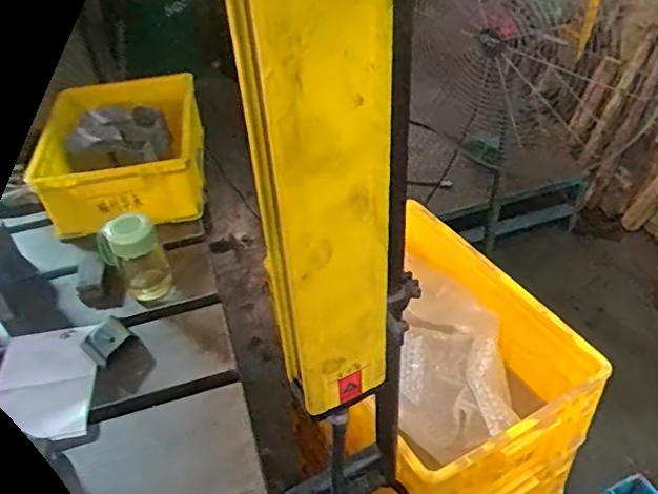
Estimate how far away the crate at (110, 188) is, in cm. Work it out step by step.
Endpoints: (24, 175), (204, 174)
Real size ≈ 32.9 cm
Apparent size = sqrt((204 - 24)^2 + (175 - 174)^2) = 180 px
Focal length ≈ 590 px
Depth = focal length * real size / apparent size = 590 * 32.9 / 180 = 107.8 cm
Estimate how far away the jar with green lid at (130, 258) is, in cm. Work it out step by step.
Endpoints: (118, 215), (152, 301)
Real size ≈ 13.6 cm
Apparent size = sqrt((152 - 118)^2 + (301 - 215)^2) = 92 px
Depth = focal length * real size / apparent size = 590 * 13.6 / 92 = 87.2 cm
